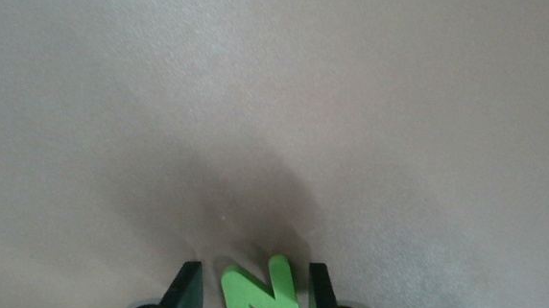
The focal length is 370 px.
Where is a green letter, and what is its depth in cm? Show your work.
Location: (246, 293)
Opposite edges: (227, 306), (294, 291)
Size in pixels = sqrt((294 - 227)^2 + (306 - 291)^2) = 69 px
True size ≈ 2.9 cm
Distance = focal length * true size / size in pixels = 370 * 2.9 / 69 = 15.6 cm
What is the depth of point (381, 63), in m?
0.156
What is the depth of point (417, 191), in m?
0.161
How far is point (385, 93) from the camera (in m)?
0.157
